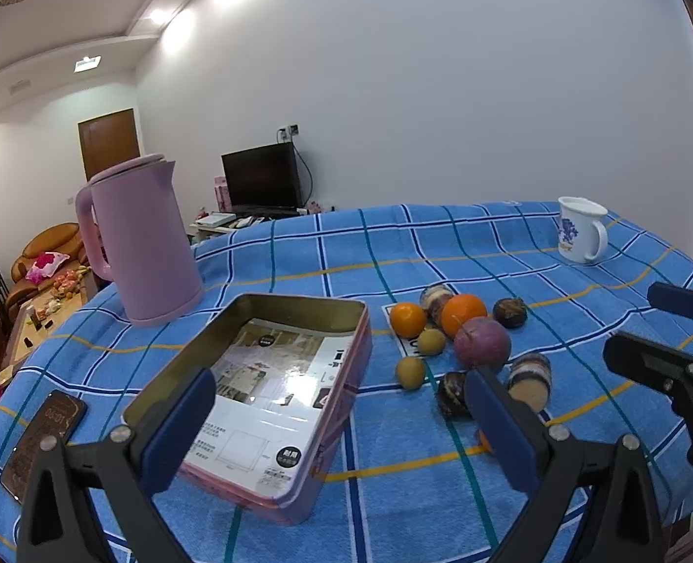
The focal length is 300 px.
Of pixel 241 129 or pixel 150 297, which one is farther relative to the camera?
pixel 241 129

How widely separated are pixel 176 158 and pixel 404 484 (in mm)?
3580

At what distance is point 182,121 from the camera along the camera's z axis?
2444 mm

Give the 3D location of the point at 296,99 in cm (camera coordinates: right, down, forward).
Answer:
(-31.4, -117.5, 165.8)

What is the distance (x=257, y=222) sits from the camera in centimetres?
201.6

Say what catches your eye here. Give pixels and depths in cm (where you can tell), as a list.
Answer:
- pink kettle (144,242): 32.4 cm
- phone (47,420)
- open pink tin (269,389): 24.9 cm

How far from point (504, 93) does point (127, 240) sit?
1.478 m

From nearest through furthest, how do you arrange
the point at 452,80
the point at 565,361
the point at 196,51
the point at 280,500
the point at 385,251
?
the point at 280,500 < the point at 565,361 < the point at 385,251 < the point at 452,80 < the point at 196,51

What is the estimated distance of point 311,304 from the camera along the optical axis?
0.302m

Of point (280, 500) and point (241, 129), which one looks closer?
point (280, 500)

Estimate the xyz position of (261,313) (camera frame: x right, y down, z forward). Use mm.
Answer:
(-96, 36, 331)

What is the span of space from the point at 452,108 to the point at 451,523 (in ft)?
5.014

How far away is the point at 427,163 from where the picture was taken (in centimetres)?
142.0

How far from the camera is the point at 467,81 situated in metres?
1.102

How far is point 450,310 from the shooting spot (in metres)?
0.274

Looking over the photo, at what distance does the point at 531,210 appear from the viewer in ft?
1.639

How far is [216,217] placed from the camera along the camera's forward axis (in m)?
2.253

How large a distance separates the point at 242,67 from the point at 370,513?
253.0cm
